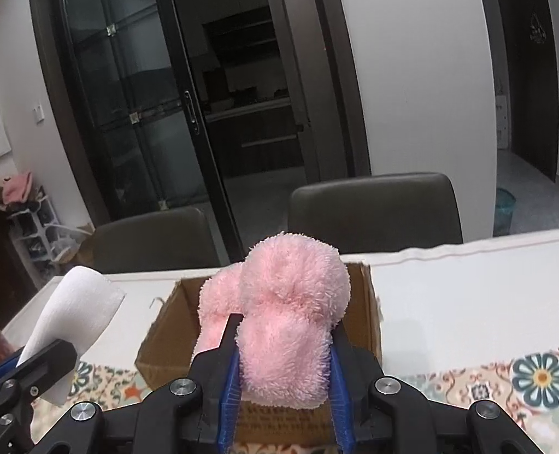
camera proximity the surface at (x=462, y=284) vs the surface at (x=329, y=198): surface at (x=462, y=284)
the surface at (x=317, y=155) camera range (cm): 165.1
the surface at (x=160, y=75) range from camera (cm): 145.1
3D distance between the surface at (x=160, y=75) and the surface at (x=195, y=247) (cm): 110.7
Euclidean the surface at (x=462, y=284)–the surface at (x=549, y=313) (cm): 16.5
the surface at (x=154, y=11) z-depth (cm): 128.9
